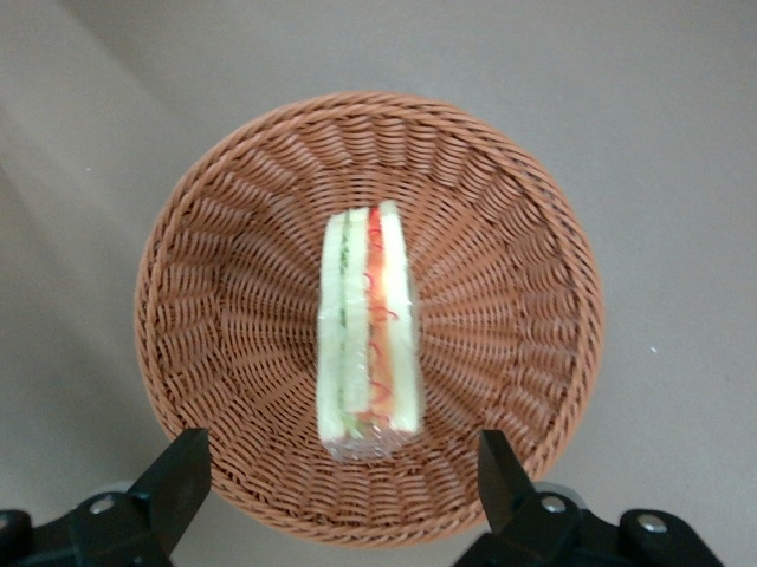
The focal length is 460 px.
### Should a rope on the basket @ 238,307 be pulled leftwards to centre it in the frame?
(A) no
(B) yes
A

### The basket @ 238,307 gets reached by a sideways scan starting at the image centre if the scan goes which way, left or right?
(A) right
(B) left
B

